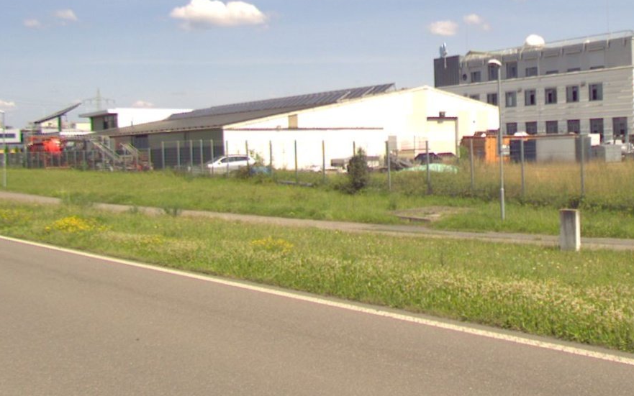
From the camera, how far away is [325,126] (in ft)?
195

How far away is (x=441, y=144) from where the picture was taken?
66.8 m

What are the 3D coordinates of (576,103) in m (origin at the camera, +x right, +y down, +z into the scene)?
(28.40, -9.95, 75.05)

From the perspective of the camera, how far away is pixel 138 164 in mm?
54979

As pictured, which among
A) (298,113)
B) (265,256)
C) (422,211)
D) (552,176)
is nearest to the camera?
(265,256)

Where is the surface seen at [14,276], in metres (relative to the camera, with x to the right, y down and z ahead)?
(-3.96, 0.99, 10.50)

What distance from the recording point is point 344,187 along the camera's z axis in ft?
106

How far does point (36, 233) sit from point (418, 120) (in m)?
51.9

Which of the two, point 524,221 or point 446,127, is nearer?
point 524,221

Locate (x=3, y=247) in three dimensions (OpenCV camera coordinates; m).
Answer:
(-5.66, 0.84, 14.50)

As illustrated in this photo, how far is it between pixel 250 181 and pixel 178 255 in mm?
29465

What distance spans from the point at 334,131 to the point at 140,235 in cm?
4535

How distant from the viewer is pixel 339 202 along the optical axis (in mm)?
30589

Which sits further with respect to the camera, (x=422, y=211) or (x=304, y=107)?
(x=304, y=107)

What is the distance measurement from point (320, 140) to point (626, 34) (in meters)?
35.6

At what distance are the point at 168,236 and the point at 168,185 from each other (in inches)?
1270

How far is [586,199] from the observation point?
2211 cm

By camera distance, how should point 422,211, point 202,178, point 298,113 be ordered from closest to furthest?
point 422,211
point 202,178
point 298,113

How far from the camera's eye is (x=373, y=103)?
62.0m

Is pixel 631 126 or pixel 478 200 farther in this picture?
pixel 631 126

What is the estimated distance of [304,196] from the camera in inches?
1219

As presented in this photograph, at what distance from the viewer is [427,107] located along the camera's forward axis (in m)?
65.4

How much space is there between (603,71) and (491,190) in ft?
175
